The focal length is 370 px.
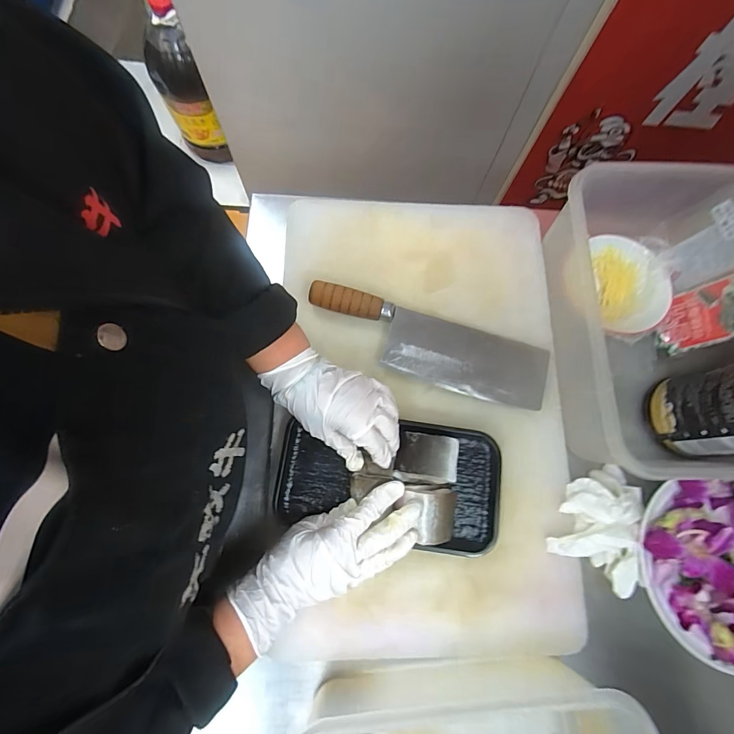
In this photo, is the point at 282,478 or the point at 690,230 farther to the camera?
the point at 690,230

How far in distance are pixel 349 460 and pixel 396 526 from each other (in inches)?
3.21

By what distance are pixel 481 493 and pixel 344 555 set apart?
0.167 metres

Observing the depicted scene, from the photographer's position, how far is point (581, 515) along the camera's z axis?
0.423 m

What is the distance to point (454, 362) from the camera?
0.459 meters

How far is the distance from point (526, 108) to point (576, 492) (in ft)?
3.326

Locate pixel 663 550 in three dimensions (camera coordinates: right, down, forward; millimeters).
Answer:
(298, 184, 376)

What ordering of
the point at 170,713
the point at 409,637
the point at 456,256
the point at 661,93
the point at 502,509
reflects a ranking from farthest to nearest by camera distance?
the point at 661,93 → the point at 456,256 → the point at 502,509 → the point at 409,637 → the point at 170,713

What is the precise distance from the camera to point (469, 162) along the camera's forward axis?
1.145 meters

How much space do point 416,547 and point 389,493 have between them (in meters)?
0.069

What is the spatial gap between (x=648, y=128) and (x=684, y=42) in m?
0.210

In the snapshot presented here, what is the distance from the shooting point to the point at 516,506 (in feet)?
1.414

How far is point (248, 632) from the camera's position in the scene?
1.022ft

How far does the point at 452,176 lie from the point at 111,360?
49.08 inches

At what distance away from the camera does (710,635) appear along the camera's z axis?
0.372 meters

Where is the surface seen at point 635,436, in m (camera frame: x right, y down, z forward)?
(0.345, 0.089, 0.481)

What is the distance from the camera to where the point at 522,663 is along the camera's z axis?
0.388 m

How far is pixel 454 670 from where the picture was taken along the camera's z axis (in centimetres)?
38.8

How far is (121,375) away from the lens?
0.177 metres

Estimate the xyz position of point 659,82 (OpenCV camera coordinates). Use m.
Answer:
(0.683, -0.663, 0.875)

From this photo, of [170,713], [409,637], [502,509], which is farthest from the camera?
[502,509]

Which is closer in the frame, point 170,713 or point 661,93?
point 170,713

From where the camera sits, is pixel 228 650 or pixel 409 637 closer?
pixel 228 650
